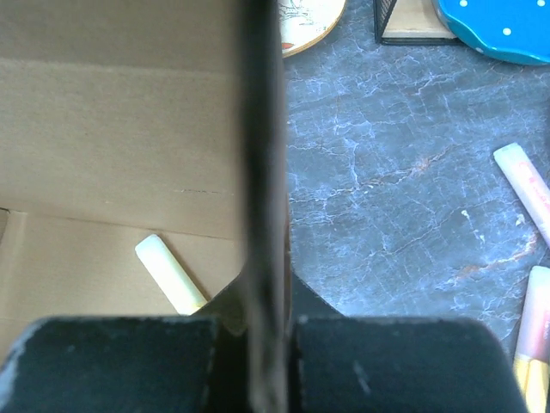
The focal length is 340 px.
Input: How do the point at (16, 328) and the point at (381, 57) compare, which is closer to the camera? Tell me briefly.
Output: the point at (16, 328)
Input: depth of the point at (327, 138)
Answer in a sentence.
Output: I'd estimate 31.3 cm.
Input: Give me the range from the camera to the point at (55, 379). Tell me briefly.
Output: 3.0 cm or so.
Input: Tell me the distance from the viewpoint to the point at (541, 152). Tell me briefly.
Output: Approximately 30.3 cm.
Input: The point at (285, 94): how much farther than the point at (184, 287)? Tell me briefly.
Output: About 4.2 cm.
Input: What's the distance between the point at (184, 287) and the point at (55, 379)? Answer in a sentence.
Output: It comes to 25.7 cm.
